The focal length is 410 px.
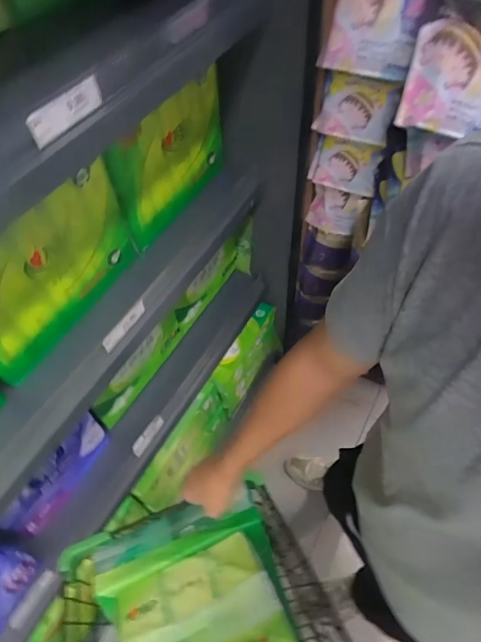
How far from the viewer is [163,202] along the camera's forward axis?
2.657 feet

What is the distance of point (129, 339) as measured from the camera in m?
0.703

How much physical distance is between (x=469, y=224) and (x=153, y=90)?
1.460 ft

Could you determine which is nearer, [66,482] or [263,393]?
[263,393]

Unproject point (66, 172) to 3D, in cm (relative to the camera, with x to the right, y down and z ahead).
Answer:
(-19.7, -16.8, 46.9)

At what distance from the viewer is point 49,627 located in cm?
87.3

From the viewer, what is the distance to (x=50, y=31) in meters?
0.674

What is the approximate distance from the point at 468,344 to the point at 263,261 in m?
0.921

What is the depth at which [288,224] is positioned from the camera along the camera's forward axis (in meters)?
1.083

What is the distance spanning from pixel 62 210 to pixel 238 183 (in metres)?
0.428

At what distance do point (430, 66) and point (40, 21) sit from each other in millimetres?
606

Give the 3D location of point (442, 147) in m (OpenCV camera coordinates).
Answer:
(0.341, -0.293, 0.700)

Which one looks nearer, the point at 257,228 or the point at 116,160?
the point at 116,160

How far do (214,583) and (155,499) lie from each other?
0.552 m

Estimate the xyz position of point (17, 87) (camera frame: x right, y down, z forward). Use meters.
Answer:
(-0.349, -0.364, 0.645)

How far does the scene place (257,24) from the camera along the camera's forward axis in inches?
25.22

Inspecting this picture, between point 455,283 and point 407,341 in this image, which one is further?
point 407,341

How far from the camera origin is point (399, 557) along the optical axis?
397mm

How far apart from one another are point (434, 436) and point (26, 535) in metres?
0.863

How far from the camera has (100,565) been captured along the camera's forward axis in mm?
618

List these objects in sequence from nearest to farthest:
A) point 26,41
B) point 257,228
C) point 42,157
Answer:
point 42,157 < point 26,41 < point 257,228

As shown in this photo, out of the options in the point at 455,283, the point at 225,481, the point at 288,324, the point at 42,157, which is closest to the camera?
the point at 455,283

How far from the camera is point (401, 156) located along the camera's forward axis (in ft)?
2.392
